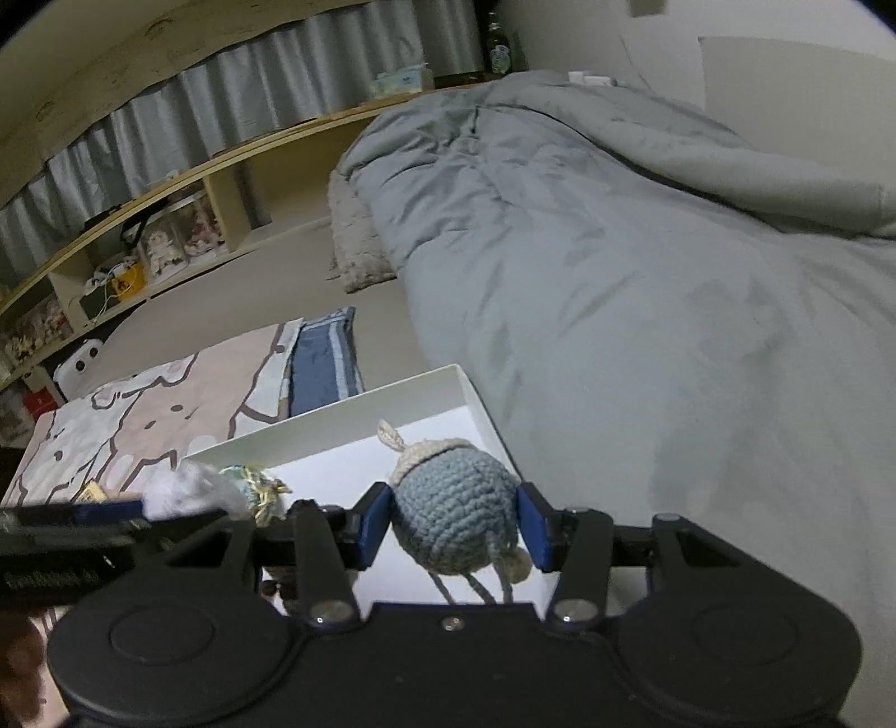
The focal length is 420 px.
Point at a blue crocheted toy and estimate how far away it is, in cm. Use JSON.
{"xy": [455, 512], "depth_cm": 11.6}
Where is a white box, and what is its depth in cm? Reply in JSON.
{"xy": [328, 453], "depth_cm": 39.8}
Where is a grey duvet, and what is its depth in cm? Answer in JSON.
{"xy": [664, 307], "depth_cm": 24.5}
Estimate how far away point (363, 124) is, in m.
1.11
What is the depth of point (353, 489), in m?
0.36
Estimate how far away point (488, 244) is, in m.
0.48
